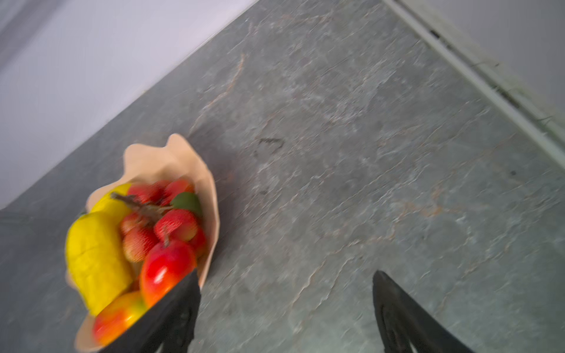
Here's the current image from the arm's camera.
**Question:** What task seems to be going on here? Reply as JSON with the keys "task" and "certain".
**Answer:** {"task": "picking up fruit from a bowl or placing fruit into it", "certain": false}

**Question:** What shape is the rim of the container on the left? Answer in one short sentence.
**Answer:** Its rim is wavy, with scalloped edges.

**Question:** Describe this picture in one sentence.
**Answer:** A pale peach-coloured bowl of yellow and red fruit sits on a grey, marble-patterned surface, with dark gripper fingers showing at the bottom edge.

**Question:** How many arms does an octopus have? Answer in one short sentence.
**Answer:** An octopus has eight arms.

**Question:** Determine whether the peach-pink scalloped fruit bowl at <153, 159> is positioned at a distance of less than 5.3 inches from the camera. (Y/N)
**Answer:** N.

